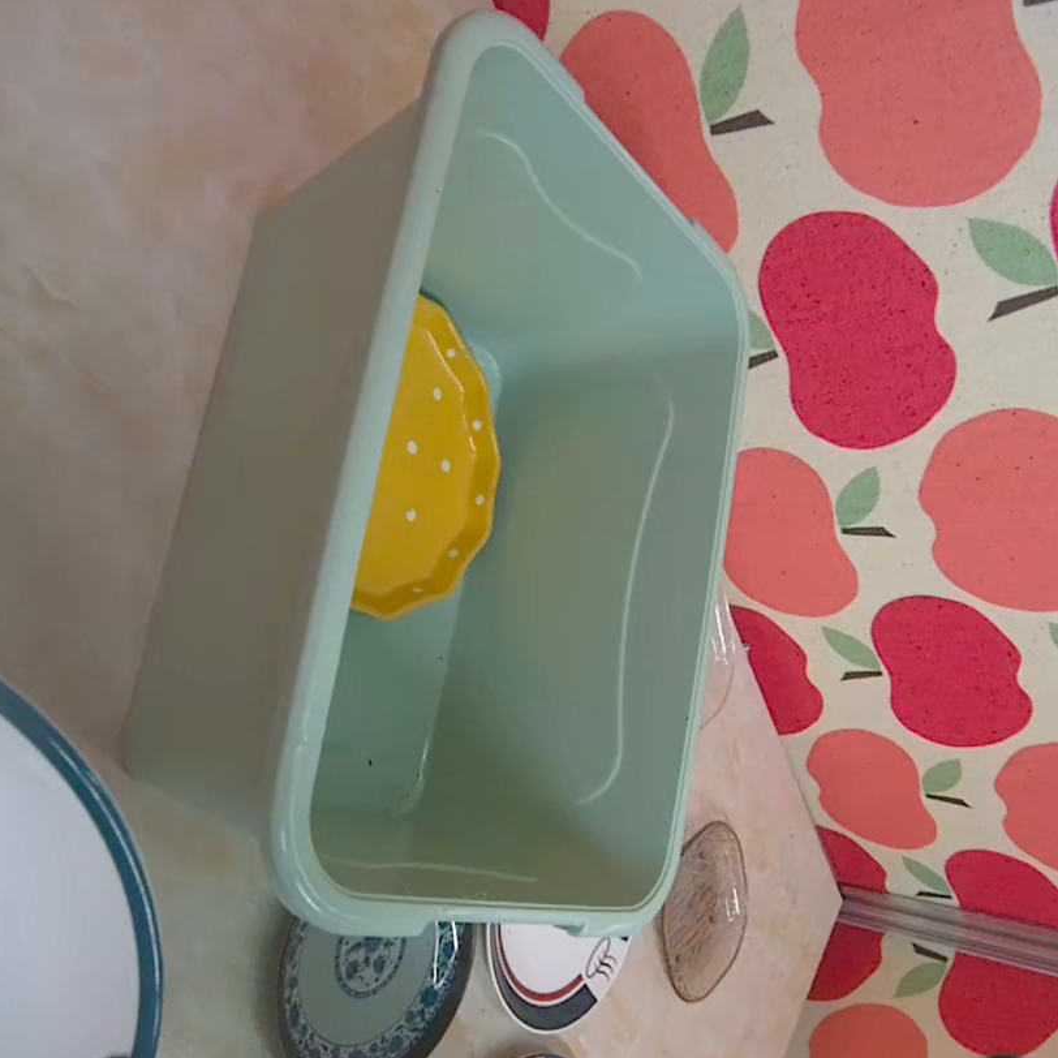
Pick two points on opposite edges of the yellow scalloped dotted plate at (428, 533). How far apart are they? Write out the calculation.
True size: about 17.0 cm
Edges: (412, 611), (466, 346)
Apparent size = sqrt((466 - 412)^2 + (611 - 346)^2) = 270 px
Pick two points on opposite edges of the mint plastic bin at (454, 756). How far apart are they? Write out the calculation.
True size: about 35.5 cm
Edges: (372, 934), (547, 55)
Apparent size = sqrt((547 - 372)^2 + (934 - 55)^2) = 896 px
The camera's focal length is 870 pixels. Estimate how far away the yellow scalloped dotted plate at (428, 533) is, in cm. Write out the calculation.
Depth = focal length * true size / apparent size = 870 * 17.0 / 270 = 54.8 cm
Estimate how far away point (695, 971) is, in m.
0.84
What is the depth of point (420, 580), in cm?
57.5
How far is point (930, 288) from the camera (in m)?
0.62
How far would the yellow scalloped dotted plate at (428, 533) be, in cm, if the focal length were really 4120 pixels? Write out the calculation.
Depth = focal length * true size / apparent size = 4120 * 17.0 / 270 = 259.4 cm
